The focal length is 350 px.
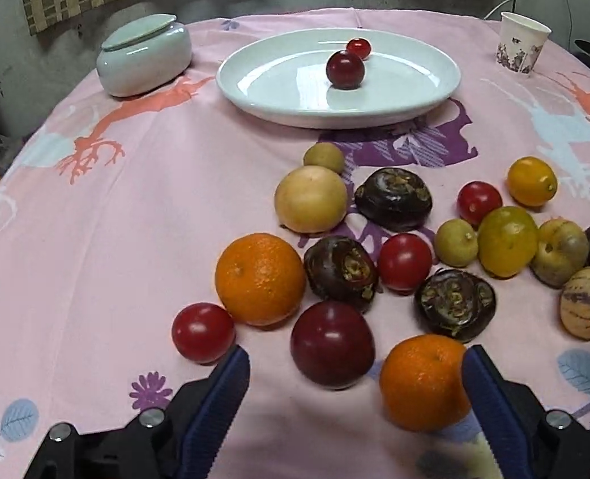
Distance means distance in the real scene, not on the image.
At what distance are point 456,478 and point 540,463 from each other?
88mm

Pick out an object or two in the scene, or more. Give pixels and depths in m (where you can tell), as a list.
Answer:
- dark red plum [332, 343]: 0.140 m
- white oval plate [410, 90]: 0.327 m
- paper cup [522, 43]: 0.326 m
- small tomato [358, 48]
- pink tablecloth [88, 249]: 0.229 m
- lidded ceramic jar [144, 54]: 0.363 m

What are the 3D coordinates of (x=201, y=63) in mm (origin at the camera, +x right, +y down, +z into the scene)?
(-137, -242, 430)

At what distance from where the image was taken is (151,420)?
0.244ft

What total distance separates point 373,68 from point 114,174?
0.304 metres

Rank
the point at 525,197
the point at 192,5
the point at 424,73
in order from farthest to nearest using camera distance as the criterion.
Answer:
the point at 192,5 > the point at 424,73 > the point at 525,197

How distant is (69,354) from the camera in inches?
6.93

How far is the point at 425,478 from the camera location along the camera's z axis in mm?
118

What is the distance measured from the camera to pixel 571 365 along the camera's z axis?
5.51 inches

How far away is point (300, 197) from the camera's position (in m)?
0.206

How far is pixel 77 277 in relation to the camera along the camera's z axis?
213 millimetres

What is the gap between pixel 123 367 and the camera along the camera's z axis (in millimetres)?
170

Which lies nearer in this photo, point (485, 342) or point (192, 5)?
point (485, 342)

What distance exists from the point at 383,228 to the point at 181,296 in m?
0.131

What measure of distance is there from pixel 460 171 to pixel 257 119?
18.6cm

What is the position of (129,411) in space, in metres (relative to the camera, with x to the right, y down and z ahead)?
(-0.091, 0.088, 0.154)

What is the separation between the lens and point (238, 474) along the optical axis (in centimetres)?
13.1

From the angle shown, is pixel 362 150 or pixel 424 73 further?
pixel 424 73
